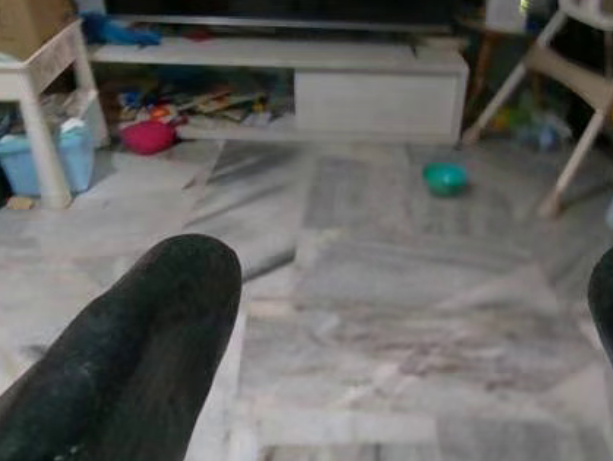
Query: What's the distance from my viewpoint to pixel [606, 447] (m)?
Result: 0.995
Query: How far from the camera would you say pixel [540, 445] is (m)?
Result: 1.004
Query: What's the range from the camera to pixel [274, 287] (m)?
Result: 1.382
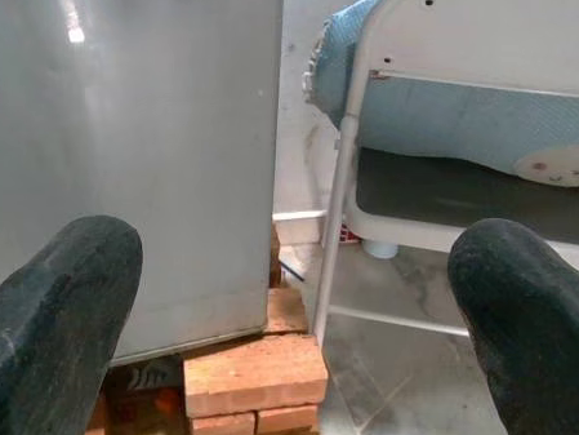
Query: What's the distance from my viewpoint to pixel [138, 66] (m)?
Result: 0.482
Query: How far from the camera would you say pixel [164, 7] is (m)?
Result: 0.460
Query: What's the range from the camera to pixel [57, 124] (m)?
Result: 0.486
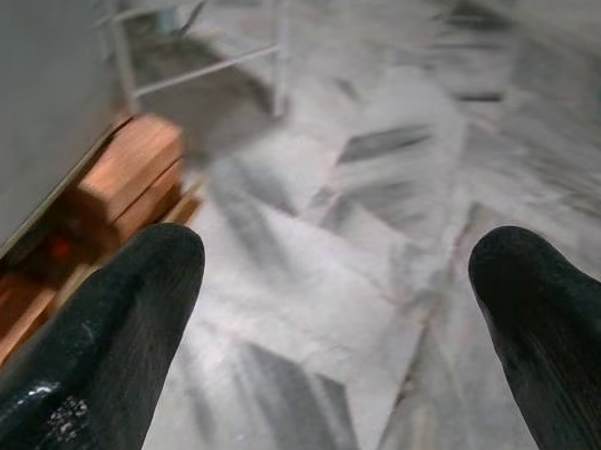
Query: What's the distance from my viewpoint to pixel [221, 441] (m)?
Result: 0.744
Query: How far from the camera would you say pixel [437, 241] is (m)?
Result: 1.104
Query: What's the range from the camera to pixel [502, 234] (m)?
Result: 0.097
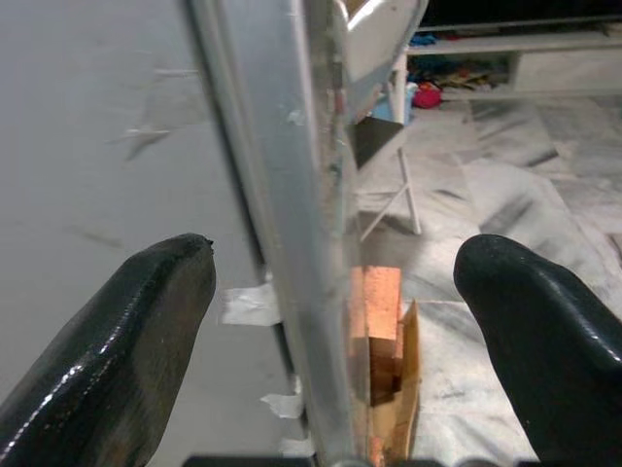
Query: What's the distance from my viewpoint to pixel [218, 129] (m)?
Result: 0.180
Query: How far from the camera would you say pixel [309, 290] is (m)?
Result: 0.241
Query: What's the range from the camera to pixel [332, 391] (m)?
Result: 0.310
